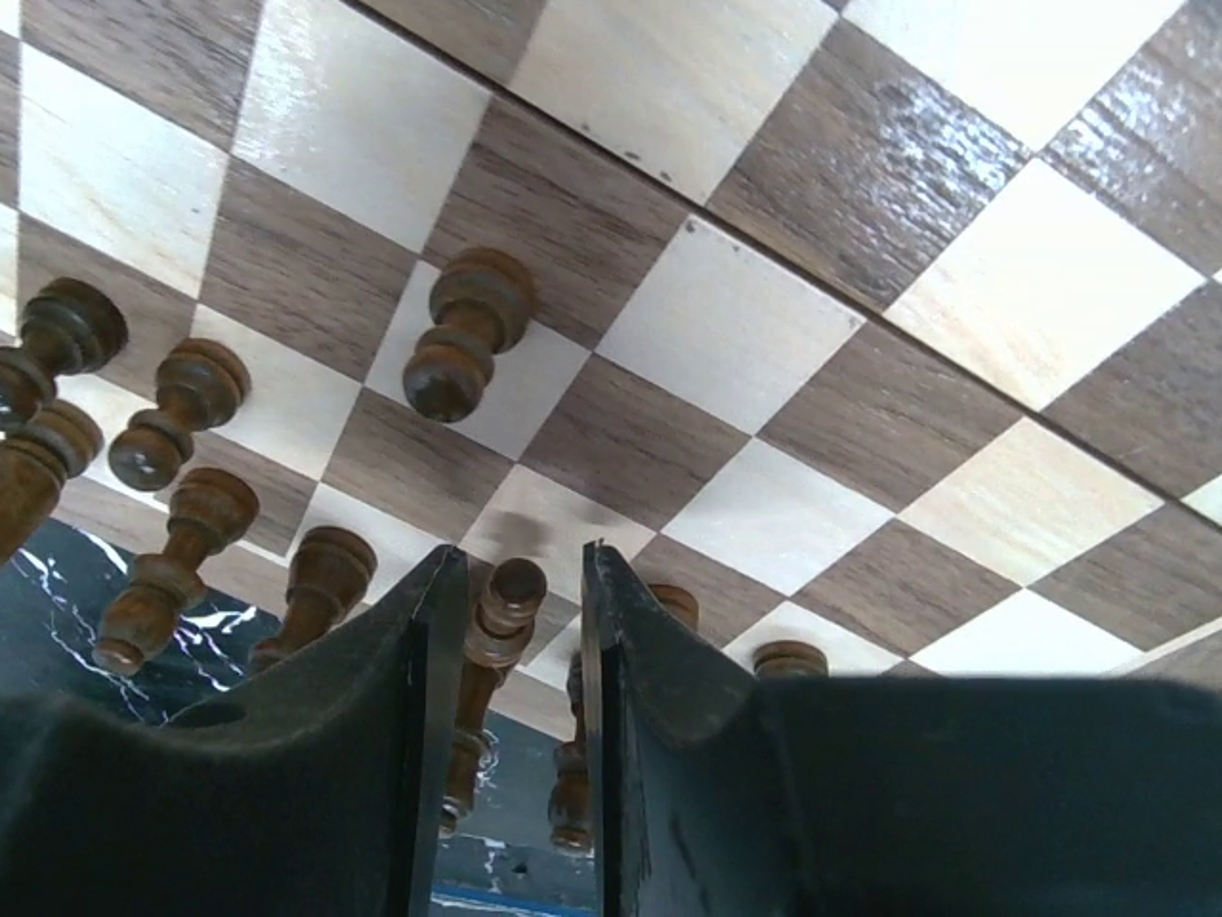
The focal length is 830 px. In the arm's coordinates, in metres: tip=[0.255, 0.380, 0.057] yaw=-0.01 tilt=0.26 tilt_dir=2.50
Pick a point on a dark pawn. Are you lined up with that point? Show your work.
Dark pawn: at (75, 329)
Where the gripper would land: (536, 509)
Gap right in the image ≈ -0.075 m
Gap up in the image ≈ 0.038 m
Image right, in the arm's axes = (cos(yaw), sin(yaw)) = (cos(-0.01), sin(-0.01)) = (1.000, -0.010)
Image up, in the arm's axes = (-sin(yaw), cos(yaw)) = (0.010, 1.000)
Move = gap right × image right + gap up × image up = -0.075 × (1.000, -0.010) + 0.038 × (0.010, 1.000) = (-0.075, 0.039) m
Target = tip + move = (0.255, 0.380) + (-0.075, 0.039) = (0.180, 0.419) m
Length of the move = √((-0.075)² + 0.039²) = 0.085 m
Lined up (within 0.02 m)? 0.085 ≥ 0.02, so no
